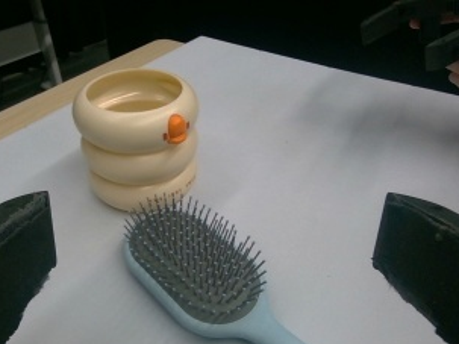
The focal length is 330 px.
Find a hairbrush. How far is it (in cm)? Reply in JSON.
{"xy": [199, 270], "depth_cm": 22.7}
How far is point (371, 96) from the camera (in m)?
0.472
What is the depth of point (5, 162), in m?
0.355
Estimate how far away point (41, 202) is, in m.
0.080
